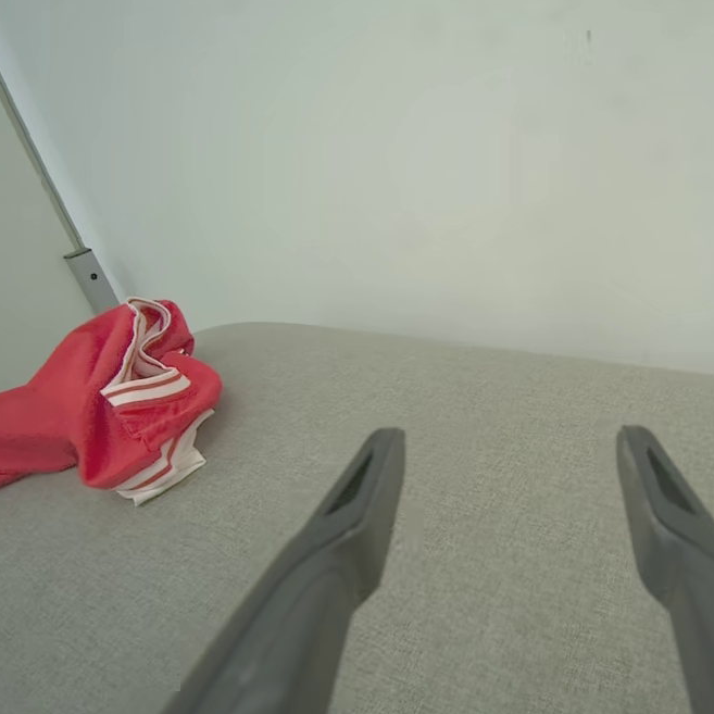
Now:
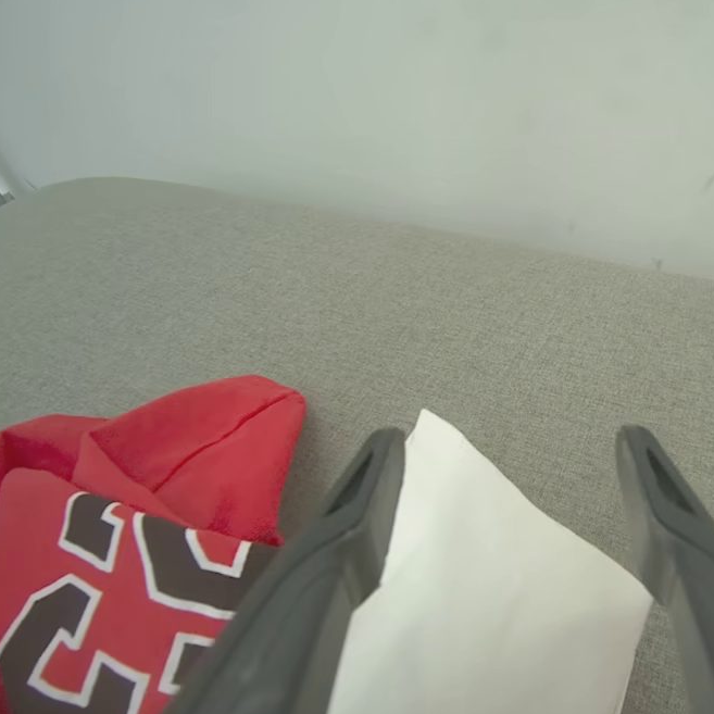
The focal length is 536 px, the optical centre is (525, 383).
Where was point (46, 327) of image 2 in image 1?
[232, 423]
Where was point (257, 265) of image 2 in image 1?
[400, 377]
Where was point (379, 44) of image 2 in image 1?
[488, 216]
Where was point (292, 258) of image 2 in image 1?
[428, 371]
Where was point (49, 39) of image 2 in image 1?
[213, 221]
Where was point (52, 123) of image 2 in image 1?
[198, 285]
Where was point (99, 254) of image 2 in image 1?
[267, 372]
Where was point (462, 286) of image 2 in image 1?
[573, 387]
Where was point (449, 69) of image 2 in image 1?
[543, 232]
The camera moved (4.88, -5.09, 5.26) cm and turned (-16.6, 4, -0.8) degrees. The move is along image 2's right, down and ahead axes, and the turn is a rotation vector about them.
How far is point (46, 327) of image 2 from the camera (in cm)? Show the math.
Same point in image 1: (232, 423)
Lens distortion: too large to triangulate
Depth ~ 31.7 cm
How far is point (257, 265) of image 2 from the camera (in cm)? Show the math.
Same point in image 1: (400, 377)
Lens distortion: small
Without the rotation = (400, 377) rotated by (16.6, -4, 0.8) degrees = (354, 213)
Parallax in x = 354 - 257 = 97 px
Pixels from centre = 354 - 525 = -171 px
Depth = (focal length * move right - pixels from centre * move ahead) / parallax = (536 * 4.88 - (-171) * 5.26) / 97 = (2615.68 - (-899.46)) / 97 = 3515.14 / 97 = 36.2 cm
